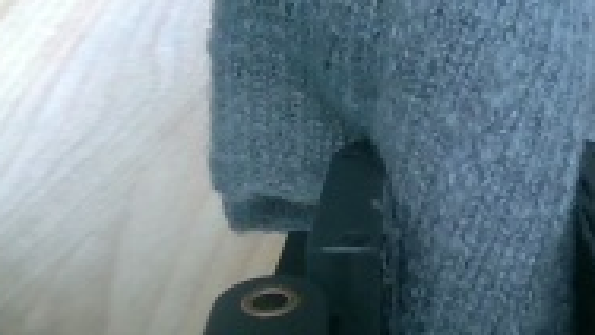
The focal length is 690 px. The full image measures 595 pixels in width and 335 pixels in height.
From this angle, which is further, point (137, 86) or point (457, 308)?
point (137, 86)

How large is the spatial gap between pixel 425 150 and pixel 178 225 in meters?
0.16

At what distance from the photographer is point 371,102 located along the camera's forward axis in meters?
0.10

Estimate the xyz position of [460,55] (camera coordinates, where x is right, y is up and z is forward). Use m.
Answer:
(0.021, 0.014, 0.086)

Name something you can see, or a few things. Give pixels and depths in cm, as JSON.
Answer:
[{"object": "sock", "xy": [454, 115], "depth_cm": 8.6}]

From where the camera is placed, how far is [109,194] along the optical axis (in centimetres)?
23.9

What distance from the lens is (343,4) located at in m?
0.10

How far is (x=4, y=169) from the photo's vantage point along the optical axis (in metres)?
0.24

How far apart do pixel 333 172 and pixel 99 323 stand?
0.15 m

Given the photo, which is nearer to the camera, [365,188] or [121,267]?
[365,188]

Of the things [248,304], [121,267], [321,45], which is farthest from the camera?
[121,267]

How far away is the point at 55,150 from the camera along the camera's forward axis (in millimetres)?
242

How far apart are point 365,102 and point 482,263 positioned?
0.03 metres

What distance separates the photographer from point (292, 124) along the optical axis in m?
0.11

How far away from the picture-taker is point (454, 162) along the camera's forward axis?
8.6cm

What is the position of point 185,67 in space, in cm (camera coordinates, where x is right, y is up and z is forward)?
(-3.7, 3.4, 24.9)

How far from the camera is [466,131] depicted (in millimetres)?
85
